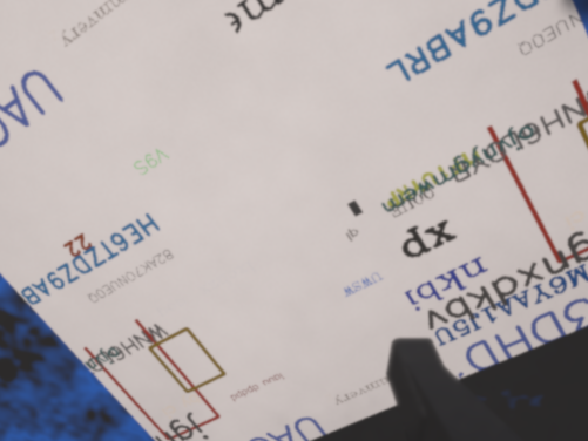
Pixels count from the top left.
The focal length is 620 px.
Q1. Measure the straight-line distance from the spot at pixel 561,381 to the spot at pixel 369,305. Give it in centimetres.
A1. 8.1cm.

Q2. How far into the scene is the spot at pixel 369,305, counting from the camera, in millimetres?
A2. 234mm.

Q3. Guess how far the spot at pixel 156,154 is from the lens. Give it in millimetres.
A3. 207mm.

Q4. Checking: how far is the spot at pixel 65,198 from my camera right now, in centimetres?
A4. 21.4cm.

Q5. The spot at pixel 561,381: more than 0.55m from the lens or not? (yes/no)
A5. No.

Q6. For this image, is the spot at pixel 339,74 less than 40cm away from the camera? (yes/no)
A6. Yes.

